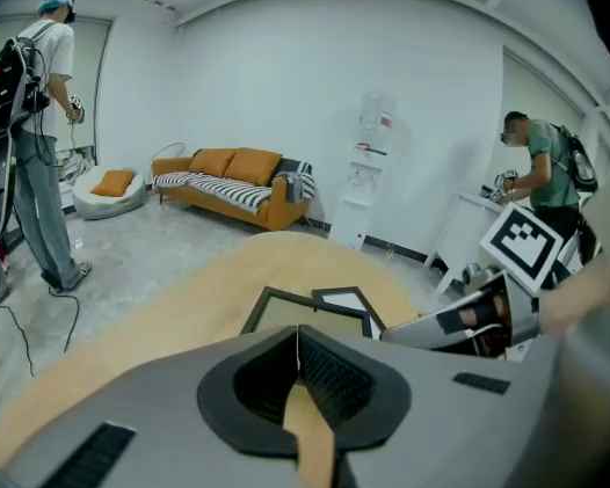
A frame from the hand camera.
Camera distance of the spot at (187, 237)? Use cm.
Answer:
125.0 centimeters
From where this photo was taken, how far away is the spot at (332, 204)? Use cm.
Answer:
172.1 centimeters
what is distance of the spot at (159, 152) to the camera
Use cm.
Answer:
199.3 centimeters
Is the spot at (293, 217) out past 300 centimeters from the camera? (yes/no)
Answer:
No
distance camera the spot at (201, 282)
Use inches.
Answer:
12.5 inches
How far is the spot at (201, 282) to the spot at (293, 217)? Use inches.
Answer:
47.8 inches
